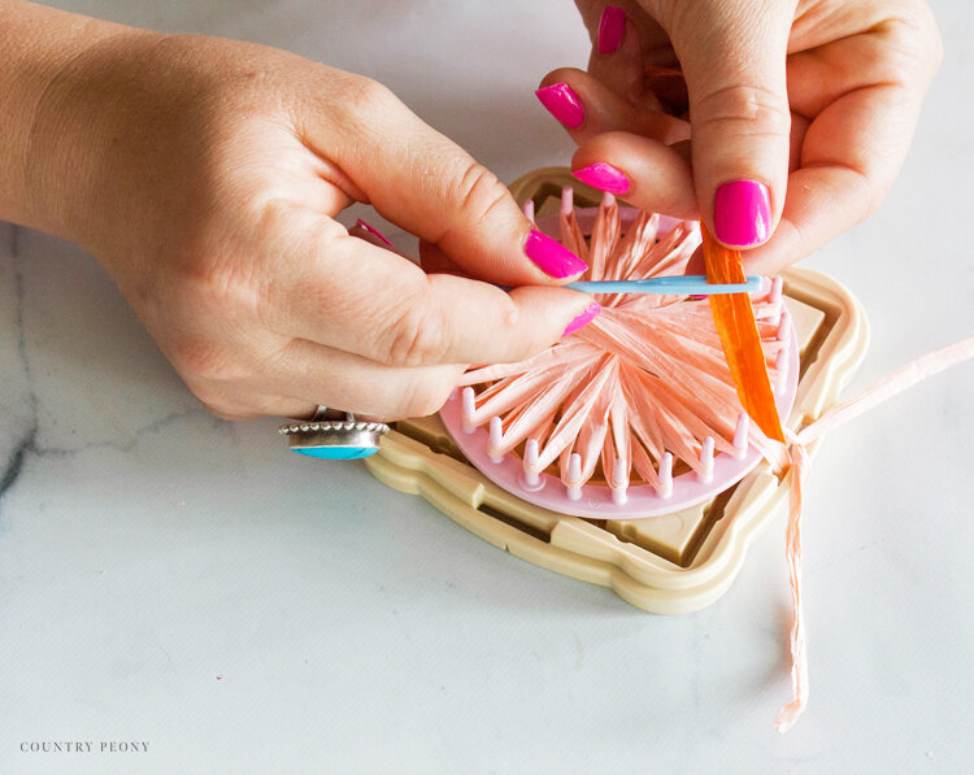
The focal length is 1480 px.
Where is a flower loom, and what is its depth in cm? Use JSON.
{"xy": [622, 387], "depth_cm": 33.6}
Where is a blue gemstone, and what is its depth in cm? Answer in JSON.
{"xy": [337, 452], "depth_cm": 32.3}
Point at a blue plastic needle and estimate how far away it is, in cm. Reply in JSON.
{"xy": [669, 287], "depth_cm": 30.8}
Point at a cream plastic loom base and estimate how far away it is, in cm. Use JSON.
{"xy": [649, 543], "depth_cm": 32.0}
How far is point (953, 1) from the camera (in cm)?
42.8
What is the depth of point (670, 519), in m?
0.321
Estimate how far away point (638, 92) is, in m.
0.363
